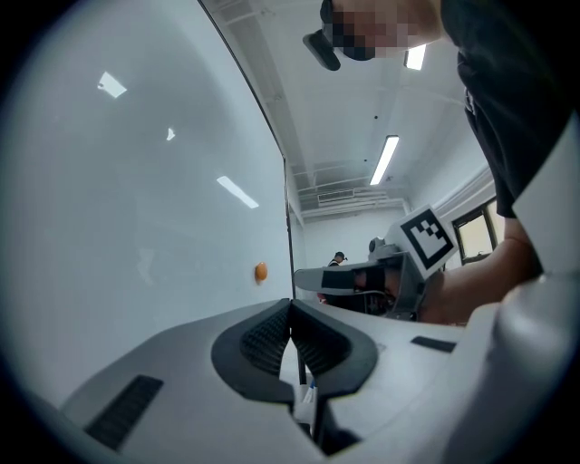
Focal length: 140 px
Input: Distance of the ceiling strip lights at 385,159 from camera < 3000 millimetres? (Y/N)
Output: Y
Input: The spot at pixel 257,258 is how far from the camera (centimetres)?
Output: 22.7 centimetres from the camera.
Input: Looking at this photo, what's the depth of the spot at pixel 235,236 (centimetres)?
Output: Somewhere near 17.5 centimetres.
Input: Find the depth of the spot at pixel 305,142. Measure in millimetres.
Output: It's 2237 millimetres away.
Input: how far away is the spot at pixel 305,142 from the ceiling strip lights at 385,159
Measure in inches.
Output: Somewhere around 56.1 inches.
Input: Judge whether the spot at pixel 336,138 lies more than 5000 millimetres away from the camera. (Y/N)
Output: N
